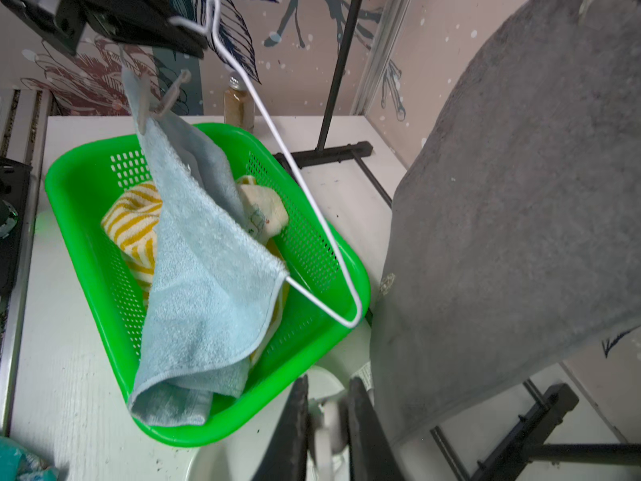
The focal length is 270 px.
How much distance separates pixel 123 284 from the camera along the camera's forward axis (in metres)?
0.320

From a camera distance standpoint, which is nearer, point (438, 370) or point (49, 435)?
point (438, 370)

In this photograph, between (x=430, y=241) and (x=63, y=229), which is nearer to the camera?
(x=63, y=229)

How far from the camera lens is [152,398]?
0.735 ft

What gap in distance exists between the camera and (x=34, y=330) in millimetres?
313

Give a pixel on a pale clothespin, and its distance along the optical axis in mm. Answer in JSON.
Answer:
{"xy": [326, 437], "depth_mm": 79}

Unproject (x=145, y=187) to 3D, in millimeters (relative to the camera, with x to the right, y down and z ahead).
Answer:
(-244, -70, 384)

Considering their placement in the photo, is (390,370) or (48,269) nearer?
(390,370)

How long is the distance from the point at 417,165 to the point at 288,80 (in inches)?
17.60

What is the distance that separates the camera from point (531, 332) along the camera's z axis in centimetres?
17.0

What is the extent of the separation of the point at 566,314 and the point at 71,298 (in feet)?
1.598

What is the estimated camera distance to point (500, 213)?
0.247 metres

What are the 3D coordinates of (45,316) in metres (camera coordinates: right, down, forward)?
(-0.319, 0.083, 0.323)

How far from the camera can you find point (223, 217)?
22.9 cm

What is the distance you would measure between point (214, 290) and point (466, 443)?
0.371 m

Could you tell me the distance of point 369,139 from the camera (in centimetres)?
73.3

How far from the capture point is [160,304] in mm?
276

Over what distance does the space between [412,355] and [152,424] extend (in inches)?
9.36
